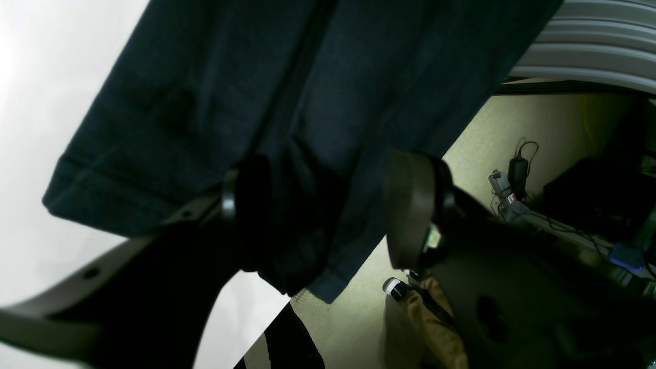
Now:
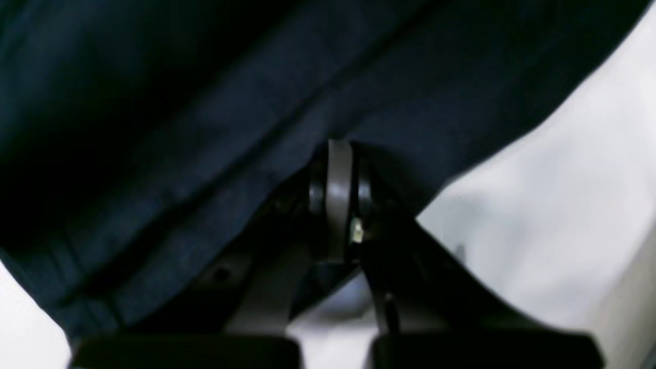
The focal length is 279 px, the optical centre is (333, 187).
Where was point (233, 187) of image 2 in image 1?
[147, 62]
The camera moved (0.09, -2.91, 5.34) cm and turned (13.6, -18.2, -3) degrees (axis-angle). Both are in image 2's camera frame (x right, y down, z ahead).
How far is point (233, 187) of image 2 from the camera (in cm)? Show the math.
Match in image 1: (147, 62)
Lens distortion: small
With the camera's turn undone = (147, 62) rotated by (-13.6, 18.2, 3) degrees = (267, 141)
Disparity in y = 141 - 187 = -46 px
Pixels from centre = 141 - 187 = -46 px
Depth = (focal length * move down - pixels from centre * move ahead) / disparity = (279 * (-2.91) - (-46) * 5.34) / (-46) = (-811.89 - (-245.64)) / (-46) = -566.25 / (-46) = 12.3 cm
